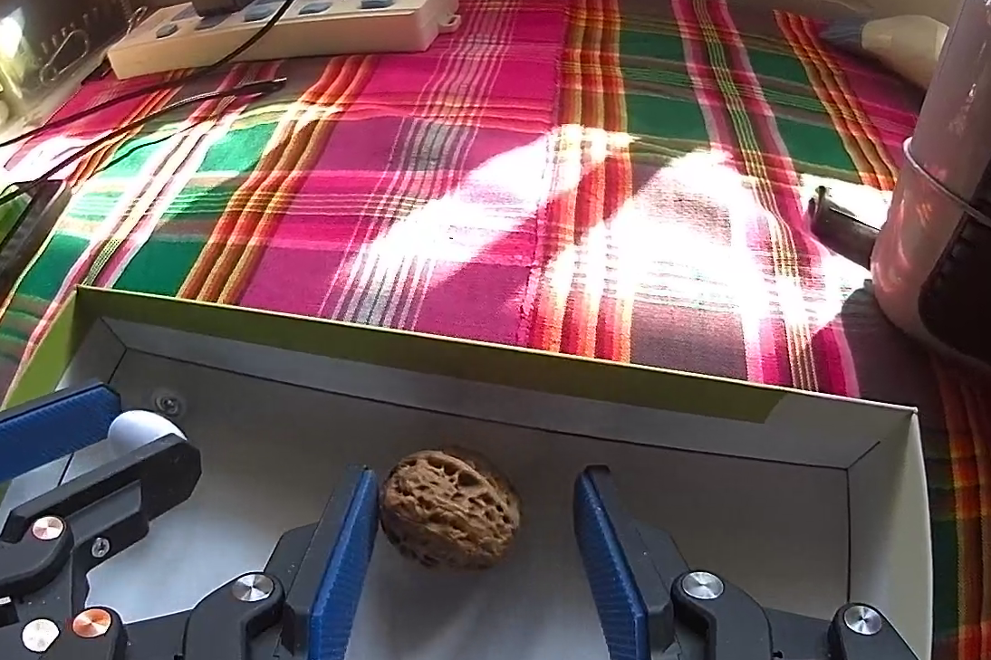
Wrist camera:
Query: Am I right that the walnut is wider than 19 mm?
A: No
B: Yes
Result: B: Yes
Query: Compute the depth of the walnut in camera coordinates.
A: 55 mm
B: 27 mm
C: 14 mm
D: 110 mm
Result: D: 110 mm
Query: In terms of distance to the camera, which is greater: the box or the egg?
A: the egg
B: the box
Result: A: the egg
